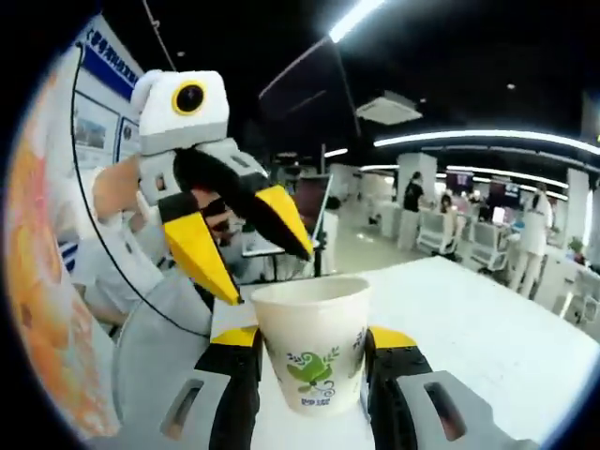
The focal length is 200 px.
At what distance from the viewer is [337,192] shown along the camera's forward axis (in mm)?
5514

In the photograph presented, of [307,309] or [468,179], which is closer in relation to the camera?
[307,309]

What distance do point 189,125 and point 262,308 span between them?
0.133 metres

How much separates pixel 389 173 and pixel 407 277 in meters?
4.894

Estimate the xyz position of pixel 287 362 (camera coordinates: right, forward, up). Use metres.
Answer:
(-0.011, 0.083, -0.063)

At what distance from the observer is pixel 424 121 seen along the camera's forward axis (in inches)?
122.60

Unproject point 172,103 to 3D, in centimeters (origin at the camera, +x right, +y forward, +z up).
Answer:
(-9.5, 8.8, 9.0)

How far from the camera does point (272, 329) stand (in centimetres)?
8.5

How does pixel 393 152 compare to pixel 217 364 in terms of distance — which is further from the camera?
pixel 393 152

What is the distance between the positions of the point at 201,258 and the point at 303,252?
55 millimetres

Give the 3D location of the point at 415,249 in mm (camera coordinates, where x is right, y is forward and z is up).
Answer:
(1924, 3263, -278)

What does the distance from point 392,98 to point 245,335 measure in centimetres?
317.2

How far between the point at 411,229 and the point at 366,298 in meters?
3.544

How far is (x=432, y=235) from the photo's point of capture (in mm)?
2530

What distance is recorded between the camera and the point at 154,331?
257 millimetres

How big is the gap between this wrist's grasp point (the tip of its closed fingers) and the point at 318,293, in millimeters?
17

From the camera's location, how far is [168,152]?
109 mm

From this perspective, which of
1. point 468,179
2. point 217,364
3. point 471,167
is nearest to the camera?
point 217,364

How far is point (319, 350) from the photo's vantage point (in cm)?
7.8

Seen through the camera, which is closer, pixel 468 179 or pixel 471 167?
pixel 468 179

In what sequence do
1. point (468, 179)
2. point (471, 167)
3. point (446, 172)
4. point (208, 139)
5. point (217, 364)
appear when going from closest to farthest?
point (217, 364) → point (208, 139) → point (468, 179) → point (446, 172) → point (471, 167)

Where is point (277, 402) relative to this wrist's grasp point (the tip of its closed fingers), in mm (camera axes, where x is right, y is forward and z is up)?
(-69, 126, -242)

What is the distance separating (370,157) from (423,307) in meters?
5.294

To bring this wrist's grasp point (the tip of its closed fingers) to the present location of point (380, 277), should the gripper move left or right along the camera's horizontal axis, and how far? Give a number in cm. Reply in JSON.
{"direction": "right", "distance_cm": 27.8}

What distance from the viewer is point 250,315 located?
50.6cm

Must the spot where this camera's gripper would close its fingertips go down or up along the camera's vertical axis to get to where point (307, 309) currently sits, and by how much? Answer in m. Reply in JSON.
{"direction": "up", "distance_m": 0.025}

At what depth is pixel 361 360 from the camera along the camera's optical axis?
9.1cm
